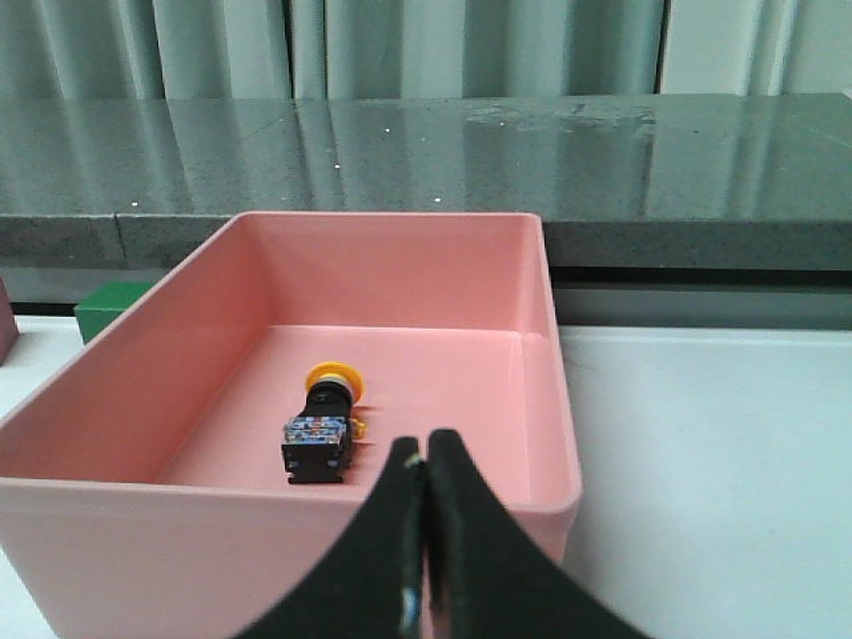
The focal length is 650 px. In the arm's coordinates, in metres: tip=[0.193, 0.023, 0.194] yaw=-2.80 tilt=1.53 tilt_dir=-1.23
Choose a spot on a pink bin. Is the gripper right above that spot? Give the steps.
Pink bin: at (155, 519)
Going straight down, the gripper lands: below the image
Offset right in the image ≈ -0.107 m
Offset up in the image ≈ 0.096 m
Image right, in the arm's axes = (cos(yaw), sin(yaw)) = (cos(-2.80), sin(-2.80)) = (-0.942, -0.335)
Image up, in the arm's axes = (-sin(yaw), cos(yaw)) = (0.335, -0.942)
Move = offset right × image right + offset up × image up = -0.107 × (-0.942, -0.335) + 0.096 × (0.335, -0.942) = (0.133, -0.055) m
Target = tip + move = (0.193, 0.023) + (0.133, -0.055) = (0.326, -0.032) m
Length of the move = √(0.133² + (-0.055)²) = 0.144 m
Lined up (within 0.02 m)? 0.144 ≥ 0.02, so no
